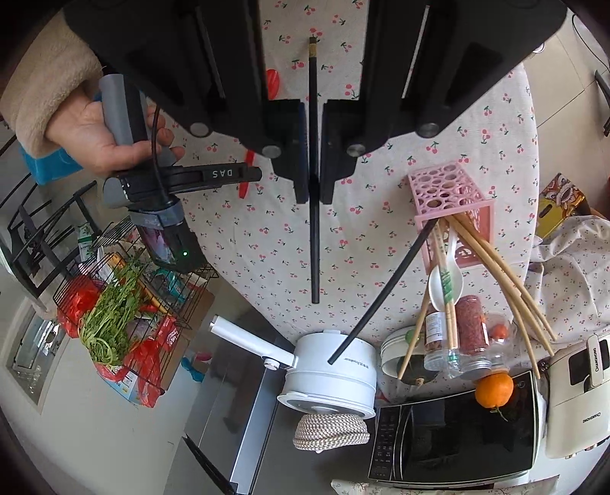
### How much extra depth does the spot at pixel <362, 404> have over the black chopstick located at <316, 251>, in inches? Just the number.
10.4

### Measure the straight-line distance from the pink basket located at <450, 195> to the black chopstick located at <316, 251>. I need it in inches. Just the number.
5.7

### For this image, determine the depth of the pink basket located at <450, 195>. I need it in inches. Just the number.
7.5

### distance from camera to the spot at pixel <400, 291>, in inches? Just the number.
15.7

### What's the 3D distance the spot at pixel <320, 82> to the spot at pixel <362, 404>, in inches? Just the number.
21.4

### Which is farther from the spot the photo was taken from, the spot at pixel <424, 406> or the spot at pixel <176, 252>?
spot at pixel <424, 406>

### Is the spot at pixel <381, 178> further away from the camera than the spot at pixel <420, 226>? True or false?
true

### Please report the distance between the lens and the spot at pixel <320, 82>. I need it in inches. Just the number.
7.9

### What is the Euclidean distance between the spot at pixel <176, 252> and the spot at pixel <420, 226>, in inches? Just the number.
8.5

